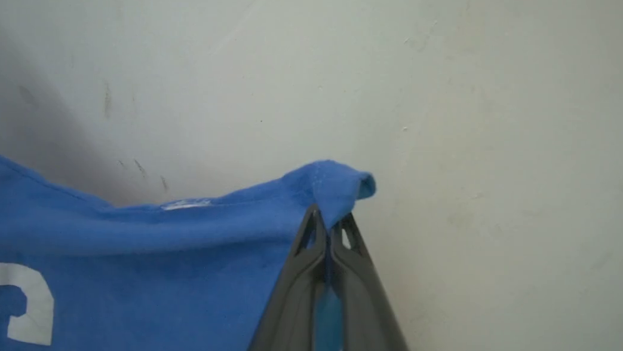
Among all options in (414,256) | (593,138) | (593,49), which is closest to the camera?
(593,49)

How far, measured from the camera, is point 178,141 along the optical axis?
231mm

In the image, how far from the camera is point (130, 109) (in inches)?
8.63

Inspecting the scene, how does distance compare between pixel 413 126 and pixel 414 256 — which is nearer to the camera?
pixel 413 126

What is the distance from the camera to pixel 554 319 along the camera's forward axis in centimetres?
32.6

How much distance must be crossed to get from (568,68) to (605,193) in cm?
13.1

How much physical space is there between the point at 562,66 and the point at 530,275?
0.216 metres

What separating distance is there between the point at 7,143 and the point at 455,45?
34.6cm

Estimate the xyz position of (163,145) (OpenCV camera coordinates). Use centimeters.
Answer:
(-11.3, -2.3, 23.3)

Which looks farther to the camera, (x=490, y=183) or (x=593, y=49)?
(x=490, y=183)

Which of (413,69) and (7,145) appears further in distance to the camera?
(7,145)

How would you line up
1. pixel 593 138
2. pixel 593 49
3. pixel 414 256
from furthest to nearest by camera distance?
pixel 414 256
pixel 593 138
pixel 593 49

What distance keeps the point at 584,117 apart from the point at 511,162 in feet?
0.195

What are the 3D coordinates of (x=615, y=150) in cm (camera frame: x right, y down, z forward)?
(24.3, -2.0, 21.3)

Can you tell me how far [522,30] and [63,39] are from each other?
298 mm

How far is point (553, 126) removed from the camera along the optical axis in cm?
20.5

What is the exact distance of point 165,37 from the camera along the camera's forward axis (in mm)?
191

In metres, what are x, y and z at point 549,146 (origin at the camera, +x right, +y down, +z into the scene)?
(0.184, -0.023, 0.214)

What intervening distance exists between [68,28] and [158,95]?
0.066 meters

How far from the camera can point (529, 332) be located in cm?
34.1

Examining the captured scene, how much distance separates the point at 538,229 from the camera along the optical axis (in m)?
0.258

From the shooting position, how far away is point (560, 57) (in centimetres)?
18.1

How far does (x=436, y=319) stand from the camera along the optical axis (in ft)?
1.095
